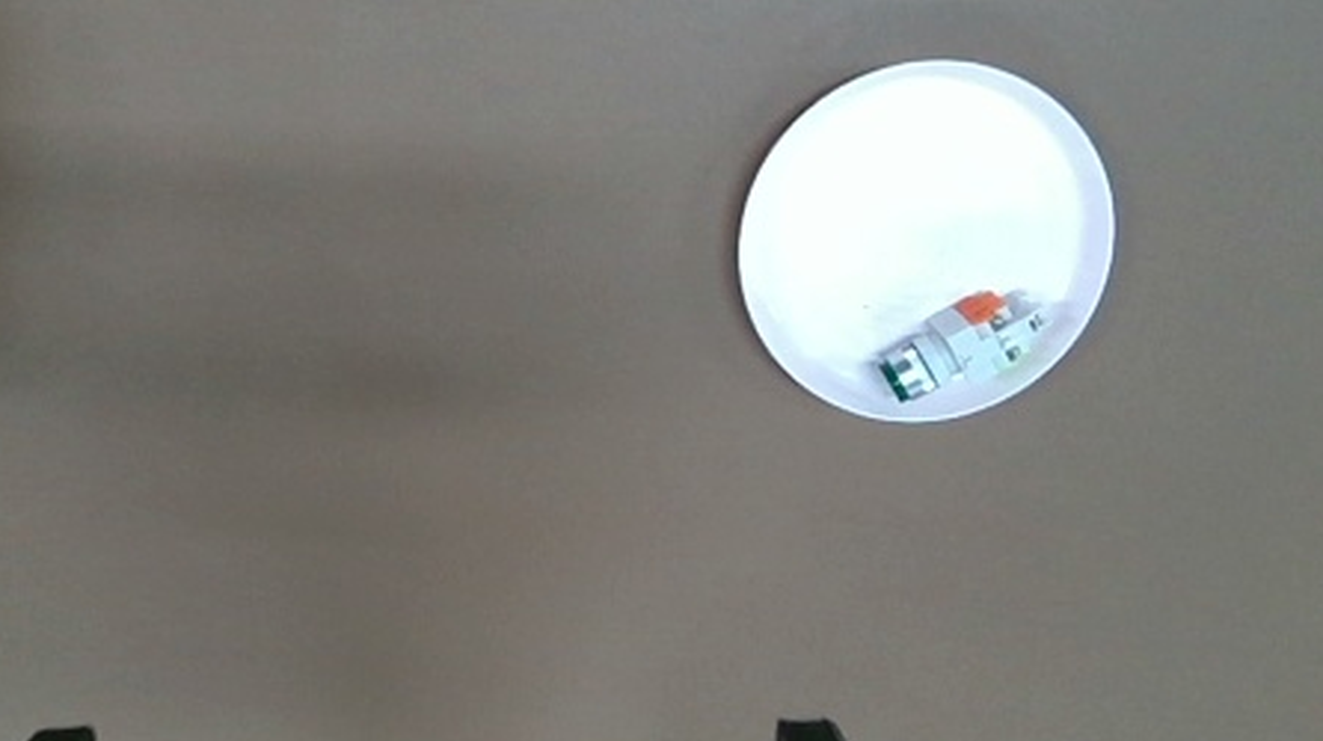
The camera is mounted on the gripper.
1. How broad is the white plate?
19 centimetres.
